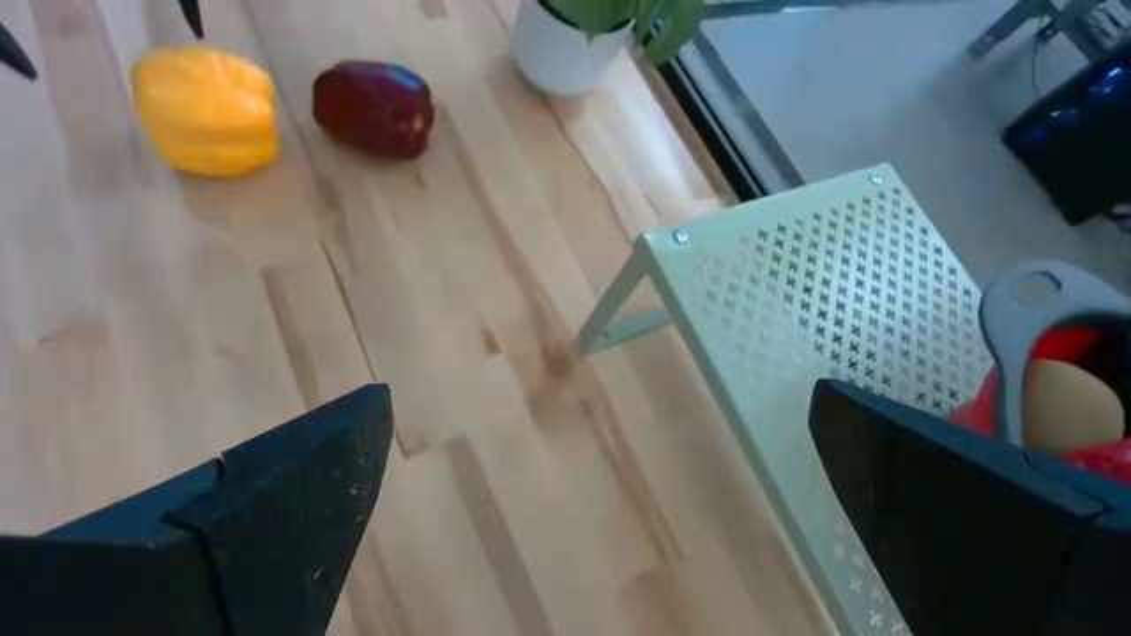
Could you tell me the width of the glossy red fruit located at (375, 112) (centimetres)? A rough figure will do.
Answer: 8 centimetres
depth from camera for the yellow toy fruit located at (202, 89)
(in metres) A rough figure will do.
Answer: 0.35 metres
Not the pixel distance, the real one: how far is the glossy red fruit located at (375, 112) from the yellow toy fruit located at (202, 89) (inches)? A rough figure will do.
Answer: 4 inches
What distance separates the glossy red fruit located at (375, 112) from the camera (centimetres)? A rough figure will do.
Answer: 40 centimetres
